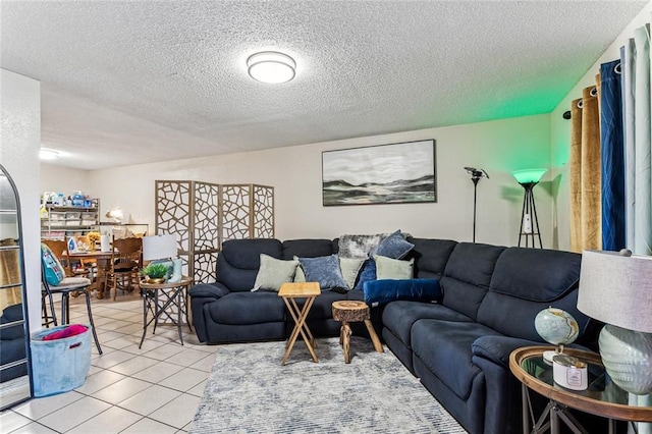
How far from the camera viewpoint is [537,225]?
140 inches

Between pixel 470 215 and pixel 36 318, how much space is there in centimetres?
431

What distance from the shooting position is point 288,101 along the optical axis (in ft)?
10.5

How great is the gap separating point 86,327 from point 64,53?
79.6 inches

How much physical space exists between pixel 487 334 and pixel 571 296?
0.55 m

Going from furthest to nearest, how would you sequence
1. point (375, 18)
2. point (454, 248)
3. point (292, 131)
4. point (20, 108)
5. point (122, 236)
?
point (122, 236) > point (292, 131) > point (454, 248) > point (20, 108) > point (375, 18)

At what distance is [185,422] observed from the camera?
6.44ft

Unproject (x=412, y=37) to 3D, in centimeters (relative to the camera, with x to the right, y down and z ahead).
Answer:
(55, -115, 210)

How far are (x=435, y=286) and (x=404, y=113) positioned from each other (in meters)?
1.86

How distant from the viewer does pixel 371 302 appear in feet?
10.2

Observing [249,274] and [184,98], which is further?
[249,274]

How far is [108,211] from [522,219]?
7378 millimetres

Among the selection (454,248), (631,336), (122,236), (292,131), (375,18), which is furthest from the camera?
(122,236)

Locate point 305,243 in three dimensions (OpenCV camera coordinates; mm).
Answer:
(-258, 334, 4066)

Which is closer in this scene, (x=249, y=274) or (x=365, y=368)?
(x=365, y=368)

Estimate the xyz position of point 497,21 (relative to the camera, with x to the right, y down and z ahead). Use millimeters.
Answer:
(1019, -1158, 1951)

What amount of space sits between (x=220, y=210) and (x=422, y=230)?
263 cm

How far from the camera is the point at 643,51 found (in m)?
1.61

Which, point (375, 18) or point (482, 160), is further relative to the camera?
point (482, 160)

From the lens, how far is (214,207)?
446cm

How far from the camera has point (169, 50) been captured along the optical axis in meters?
2.22

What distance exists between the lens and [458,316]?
8.80 feet

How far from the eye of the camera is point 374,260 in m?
3.72
